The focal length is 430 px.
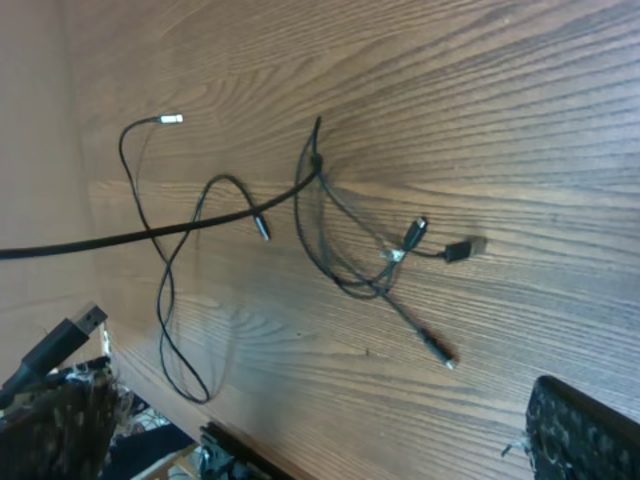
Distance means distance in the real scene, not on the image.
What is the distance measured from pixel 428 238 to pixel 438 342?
0.089 meters

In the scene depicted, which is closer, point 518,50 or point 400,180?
point 518,50

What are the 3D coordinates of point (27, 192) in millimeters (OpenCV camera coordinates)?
(-556, -90, 826)

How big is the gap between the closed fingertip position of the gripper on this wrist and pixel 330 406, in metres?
0.404

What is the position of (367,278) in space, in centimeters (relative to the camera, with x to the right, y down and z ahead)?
(4.5, 3.6, 40.6)

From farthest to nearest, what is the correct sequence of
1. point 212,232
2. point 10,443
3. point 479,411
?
point 212,232, point 479,411, point 10,443

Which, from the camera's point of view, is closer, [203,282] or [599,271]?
[599,271]

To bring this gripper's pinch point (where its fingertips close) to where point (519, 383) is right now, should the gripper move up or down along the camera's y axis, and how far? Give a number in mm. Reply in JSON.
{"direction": "down", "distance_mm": 73}

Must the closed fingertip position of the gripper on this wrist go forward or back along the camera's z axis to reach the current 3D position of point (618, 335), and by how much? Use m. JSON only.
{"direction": "forward", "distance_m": 0.174}

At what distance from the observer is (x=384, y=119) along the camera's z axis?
365mm

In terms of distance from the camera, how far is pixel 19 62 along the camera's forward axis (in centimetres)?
79.6

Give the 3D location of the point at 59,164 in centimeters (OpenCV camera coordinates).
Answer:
(-51.6, -15.0, 86.1)

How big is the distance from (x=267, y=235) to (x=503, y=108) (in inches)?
11.34

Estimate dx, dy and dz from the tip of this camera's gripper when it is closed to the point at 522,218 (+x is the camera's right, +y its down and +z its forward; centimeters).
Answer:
(14.0, -5.0, 20.4)

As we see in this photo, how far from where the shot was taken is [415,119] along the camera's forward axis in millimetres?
345

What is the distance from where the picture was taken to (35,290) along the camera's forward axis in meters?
0.855

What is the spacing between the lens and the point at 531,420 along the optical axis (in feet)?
0.309

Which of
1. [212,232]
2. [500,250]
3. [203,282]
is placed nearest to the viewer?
[500,250]

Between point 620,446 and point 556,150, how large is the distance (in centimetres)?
25.3

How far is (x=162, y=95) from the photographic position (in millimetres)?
619

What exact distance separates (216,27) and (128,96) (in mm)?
264

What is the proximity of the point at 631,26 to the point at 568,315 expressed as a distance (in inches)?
7.07

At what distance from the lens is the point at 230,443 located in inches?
24.19

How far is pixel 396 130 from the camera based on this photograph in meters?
0.358

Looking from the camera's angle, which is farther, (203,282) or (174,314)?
(174,314)

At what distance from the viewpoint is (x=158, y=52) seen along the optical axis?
60.9cm

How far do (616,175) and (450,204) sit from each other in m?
0.112
